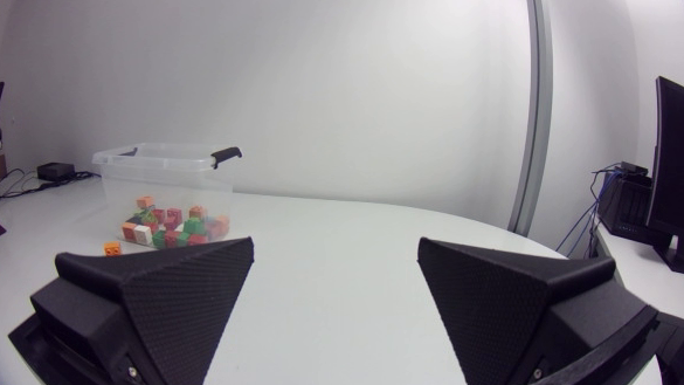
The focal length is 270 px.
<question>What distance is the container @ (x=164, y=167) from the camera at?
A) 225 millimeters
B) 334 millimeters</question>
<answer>B)</answer>
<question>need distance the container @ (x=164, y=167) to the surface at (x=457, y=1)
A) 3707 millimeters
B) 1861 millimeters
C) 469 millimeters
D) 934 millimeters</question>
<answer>D)</answer>
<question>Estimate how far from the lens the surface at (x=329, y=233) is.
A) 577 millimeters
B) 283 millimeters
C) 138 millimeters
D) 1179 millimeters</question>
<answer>A)</answer>
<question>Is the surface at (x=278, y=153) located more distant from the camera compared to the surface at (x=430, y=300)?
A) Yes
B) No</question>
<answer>A)</answer>
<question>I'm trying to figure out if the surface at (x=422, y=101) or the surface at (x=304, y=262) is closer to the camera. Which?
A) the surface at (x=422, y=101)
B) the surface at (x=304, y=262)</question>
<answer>B)</answer>
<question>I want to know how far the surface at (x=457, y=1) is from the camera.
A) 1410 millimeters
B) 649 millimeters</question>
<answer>B)</answer>
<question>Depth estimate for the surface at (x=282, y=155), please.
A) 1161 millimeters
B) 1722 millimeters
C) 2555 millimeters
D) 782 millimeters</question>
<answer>D)</answer>
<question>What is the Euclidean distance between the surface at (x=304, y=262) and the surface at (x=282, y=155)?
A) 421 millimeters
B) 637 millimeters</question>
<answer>A)</answer>
